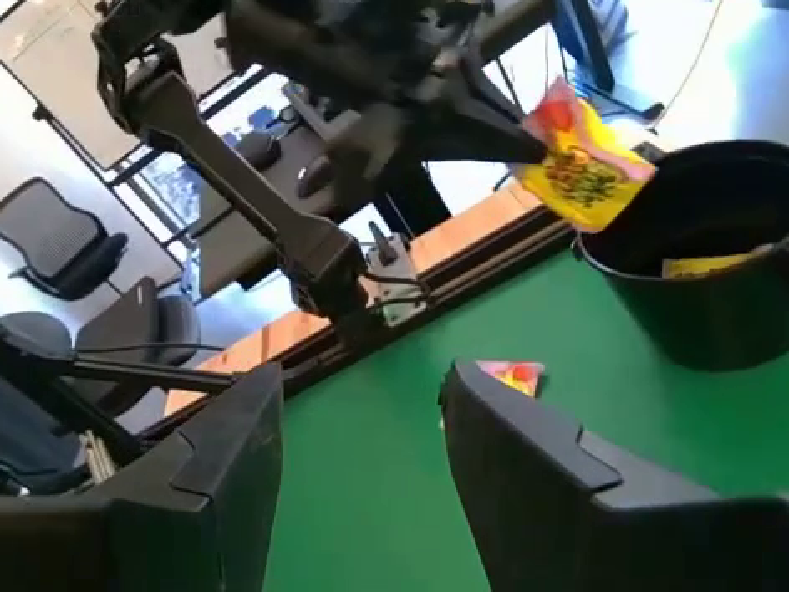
Suppose the lens faces south horizontally: is the yellow candy packet near (592, 174) more to the east or west of the image centre?
1. west
2. east
1
From the camera's perspective, if the gripper moves sideways to knock the yellow candy packet near (592, 174) aside, is the gripper side farthest from the yellow candy packet near (592, 174) its right or left?
1. right
2. left
2
